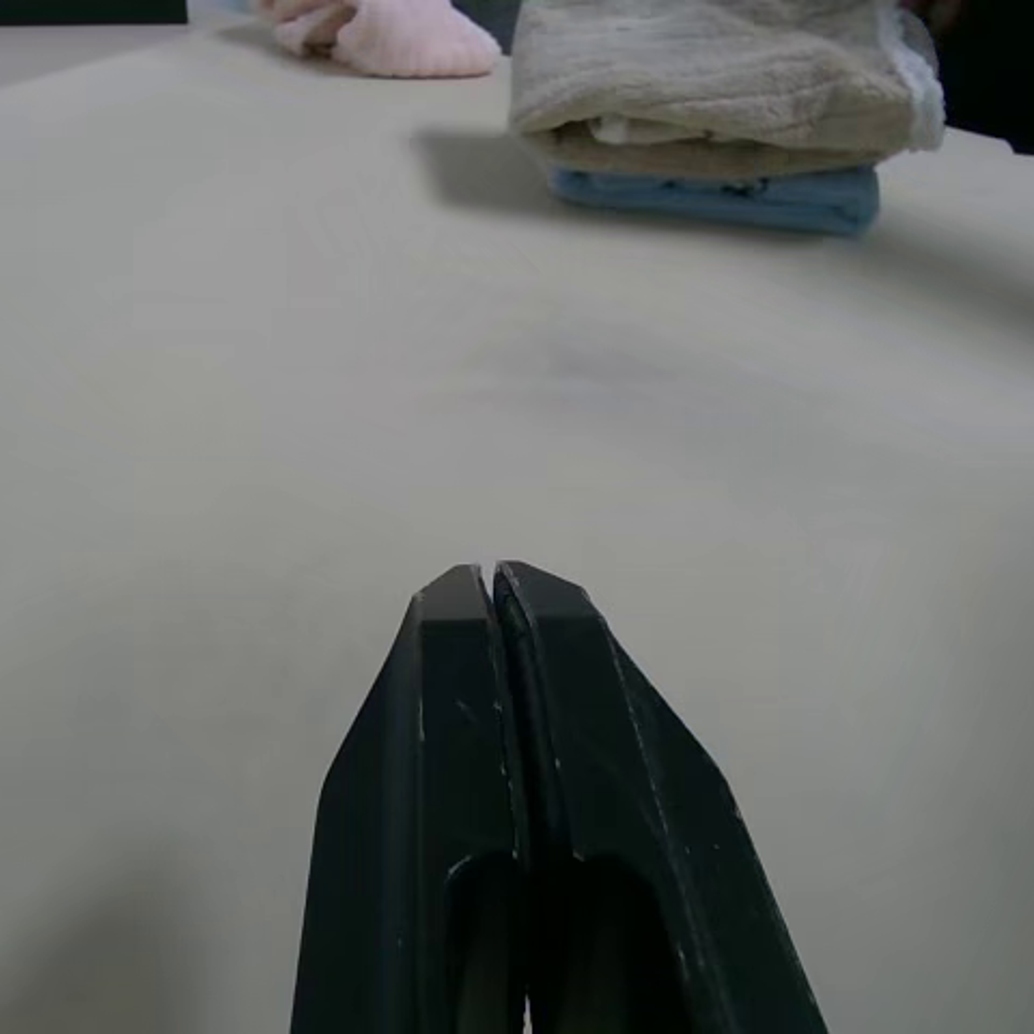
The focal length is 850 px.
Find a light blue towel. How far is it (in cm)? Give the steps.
Pixel: (716, 199)
Edge pixels: (563, 201), (879, 201)
Span in the image = 879 − 563 = 316 px
Real span ≈ 13.7 cm
Depth = focal length × real span ÷ span in the image = 850 × 13.7 ÷ 316 = 36.9 cm
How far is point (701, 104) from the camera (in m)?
0.334
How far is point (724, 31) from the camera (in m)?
0.358
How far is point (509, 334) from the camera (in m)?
0.278
